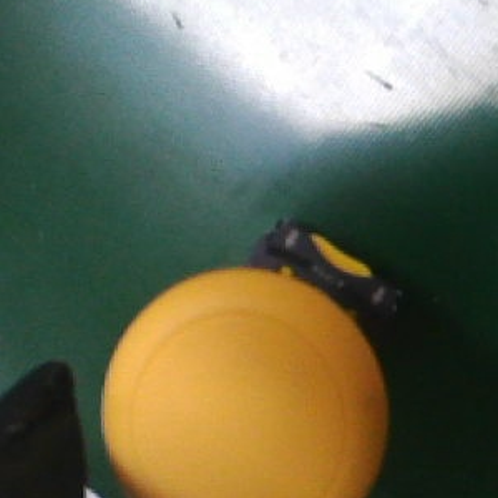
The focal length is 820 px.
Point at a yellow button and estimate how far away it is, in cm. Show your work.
Location: (244, 394)
Edges: (103, 416), (387, 416)
Apparent size = 387 - 103 = 284 px
True size: about 3.7 cm
Distance from the camera = focal length * true size / apparent size = 820 * 3.7 / 284 = 10.7 cm
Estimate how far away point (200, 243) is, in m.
0.182
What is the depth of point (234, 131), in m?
0.181
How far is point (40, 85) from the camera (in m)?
0.186
